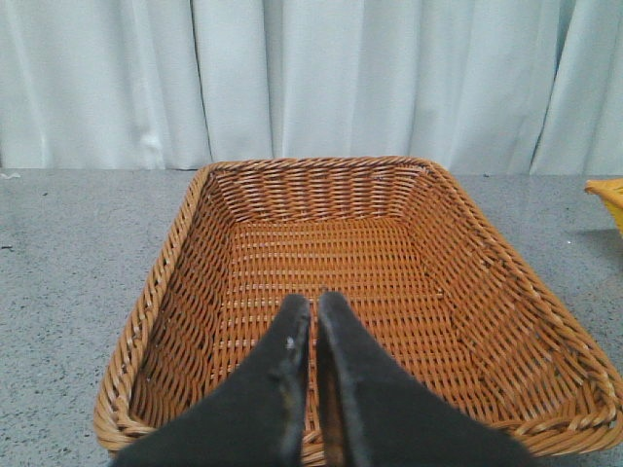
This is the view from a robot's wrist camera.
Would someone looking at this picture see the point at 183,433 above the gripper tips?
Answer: No.
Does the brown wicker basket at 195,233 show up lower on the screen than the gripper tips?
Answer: No.
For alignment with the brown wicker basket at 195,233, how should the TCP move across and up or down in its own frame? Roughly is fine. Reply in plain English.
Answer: Go 89 millimeters to the left and 76 millimeters down.
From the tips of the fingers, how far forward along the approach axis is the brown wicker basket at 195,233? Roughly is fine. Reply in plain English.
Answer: 254 millimeters forward.
